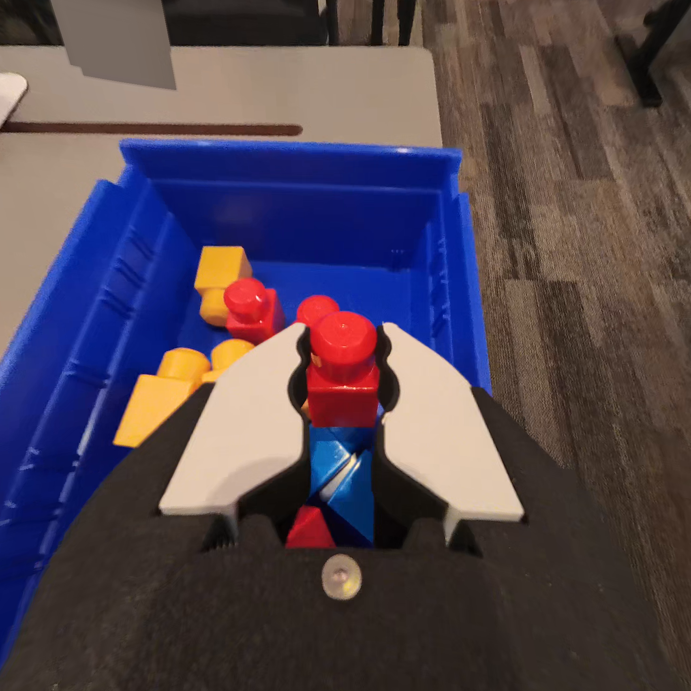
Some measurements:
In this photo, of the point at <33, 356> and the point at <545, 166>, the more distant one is the point at <545, 166>.
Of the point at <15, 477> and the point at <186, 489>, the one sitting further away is the point at <15, 477>.
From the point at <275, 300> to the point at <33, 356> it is 0.13 m.
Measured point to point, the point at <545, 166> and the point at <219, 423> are 1.75 m apart.
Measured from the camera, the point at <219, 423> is 0.08 m away.
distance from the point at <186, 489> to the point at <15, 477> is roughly 0.15 m
